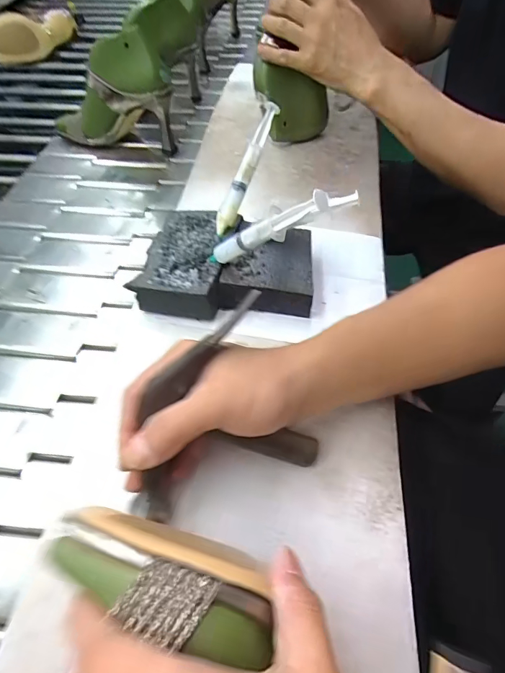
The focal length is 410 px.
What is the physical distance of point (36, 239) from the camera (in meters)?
0.59

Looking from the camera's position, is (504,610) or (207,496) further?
(504,610)

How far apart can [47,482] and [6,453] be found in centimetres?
5.4

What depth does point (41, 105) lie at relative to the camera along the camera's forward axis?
0.89 m

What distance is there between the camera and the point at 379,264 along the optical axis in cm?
44.5

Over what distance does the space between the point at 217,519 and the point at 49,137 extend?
75.5 cm

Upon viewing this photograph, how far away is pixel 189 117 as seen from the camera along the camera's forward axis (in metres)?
0.84

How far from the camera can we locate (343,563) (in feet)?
0.86

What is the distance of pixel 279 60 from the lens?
21.65 inches

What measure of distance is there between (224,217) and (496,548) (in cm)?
47.0

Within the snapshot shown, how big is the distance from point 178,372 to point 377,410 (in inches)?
6.74

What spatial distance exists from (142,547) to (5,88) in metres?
1.11

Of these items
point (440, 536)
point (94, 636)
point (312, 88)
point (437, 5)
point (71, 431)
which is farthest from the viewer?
point (437, 5)

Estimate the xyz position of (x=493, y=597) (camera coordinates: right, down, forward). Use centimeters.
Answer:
(26.4, 28.7, 41.4)

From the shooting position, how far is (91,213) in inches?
24.79

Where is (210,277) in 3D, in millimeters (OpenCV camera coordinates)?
(-37, -52, 392)

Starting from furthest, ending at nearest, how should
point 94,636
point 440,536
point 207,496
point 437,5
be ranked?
1. point 437,5
2. point 440,536
3. point 207,496
4. point 94,636

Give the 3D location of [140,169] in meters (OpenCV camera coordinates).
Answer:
(-0.178, -0.267, 0.707)

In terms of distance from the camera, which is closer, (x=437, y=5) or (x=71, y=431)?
(x=71, y=431)

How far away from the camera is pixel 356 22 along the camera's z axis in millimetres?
520

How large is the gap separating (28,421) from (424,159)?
1.816ft

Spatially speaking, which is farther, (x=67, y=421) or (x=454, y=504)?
(x=454, y=504)

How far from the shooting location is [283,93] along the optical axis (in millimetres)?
589
